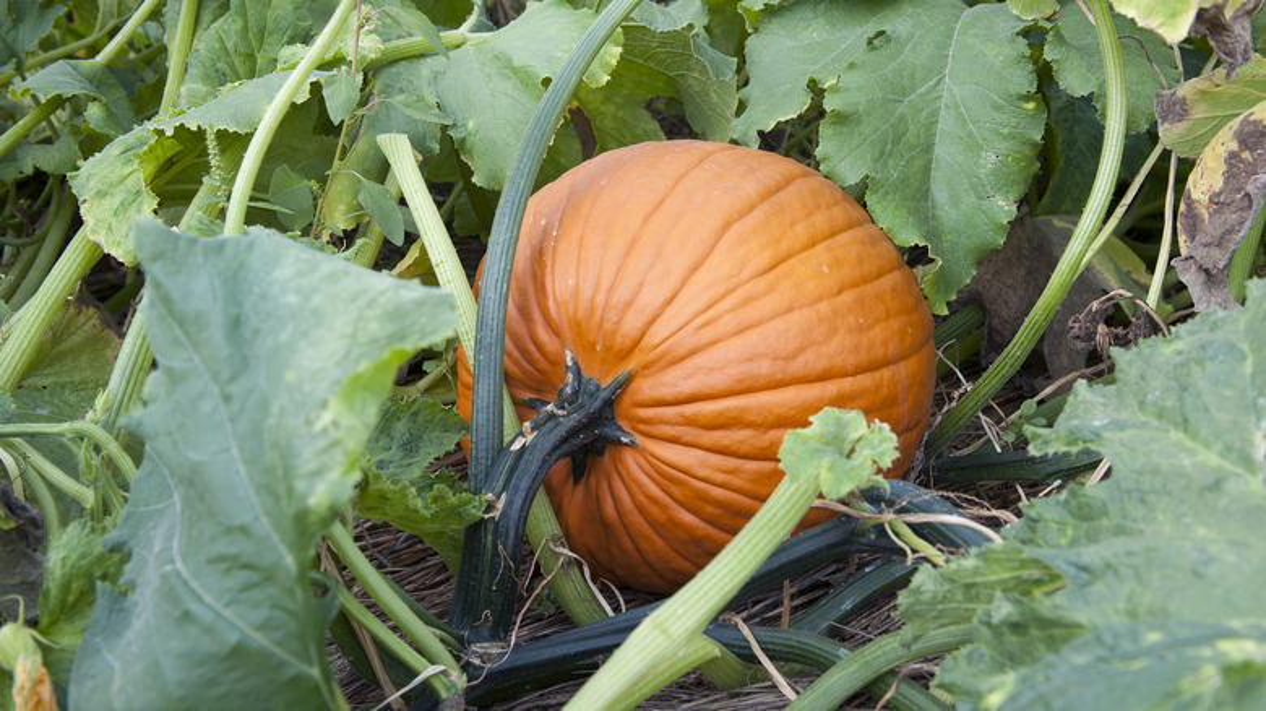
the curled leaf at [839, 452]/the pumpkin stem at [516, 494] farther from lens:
pumpkin stem
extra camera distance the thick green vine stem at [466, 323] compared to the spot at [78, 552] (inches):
7.7
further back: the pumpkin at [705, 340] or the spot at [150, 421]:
pumpkin at [705, 340]
